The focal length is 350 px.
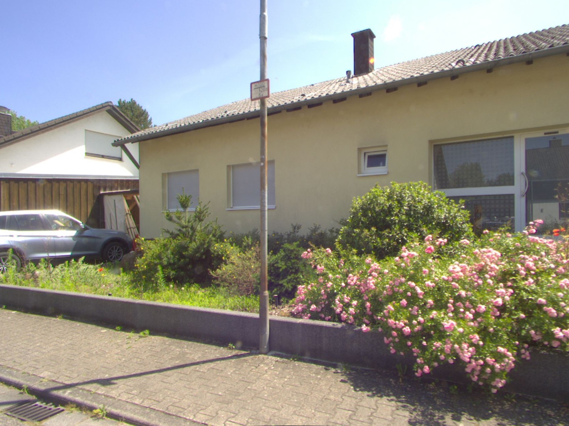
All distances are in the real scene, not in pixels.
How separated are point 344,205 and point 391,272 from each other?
170 inches

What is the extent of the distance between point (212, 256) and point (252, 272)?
1651 millimetres

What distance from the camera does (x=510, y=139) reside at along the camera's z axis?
667cm

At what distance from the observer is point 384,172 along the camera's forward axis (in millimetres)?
7758

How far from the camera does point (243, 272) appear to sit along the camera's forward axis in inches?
234

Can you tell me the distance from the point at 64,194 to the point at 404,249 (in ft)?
42.3

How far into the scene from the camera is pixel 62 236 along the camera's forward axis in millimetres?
9835

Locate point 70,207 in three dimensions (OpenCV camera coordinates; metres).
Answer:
(-7.92, -0.20, 13.10)

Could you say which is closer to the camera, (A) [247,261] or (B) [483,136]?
(A) [247,261]

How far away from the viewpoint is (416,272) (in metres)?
3.49

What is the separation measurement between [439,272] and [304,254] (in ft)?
8.05

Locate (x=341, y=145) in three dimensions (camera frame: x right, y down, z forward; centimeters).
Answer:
(133, -150, 807)

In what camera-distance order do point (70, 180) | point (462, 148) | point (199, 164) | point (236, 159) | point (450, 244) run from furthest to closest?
point (70, 180), point (199, 164), point (236, 159), point (462, 148), point (450, 244)

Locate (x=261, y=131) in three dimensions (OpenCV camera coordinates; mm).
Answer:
(-255, -868, 3886)

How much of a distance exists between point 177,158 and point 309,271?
7.27 metres

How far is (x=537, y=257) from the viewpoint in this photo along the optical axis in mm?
3372

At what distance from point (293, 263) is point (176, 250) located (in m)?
3.07

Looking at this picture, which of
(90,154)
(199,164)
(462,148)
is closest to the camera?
(462,148)

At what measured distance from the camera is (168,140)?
11373 millimetres

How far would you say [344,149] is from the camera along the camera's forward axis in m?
8.04

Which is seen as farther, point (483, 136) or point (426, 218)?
point (483, 136)

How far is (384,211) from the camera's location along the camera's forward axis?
4.74 meters

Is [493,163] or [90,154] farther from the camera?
[90,154]
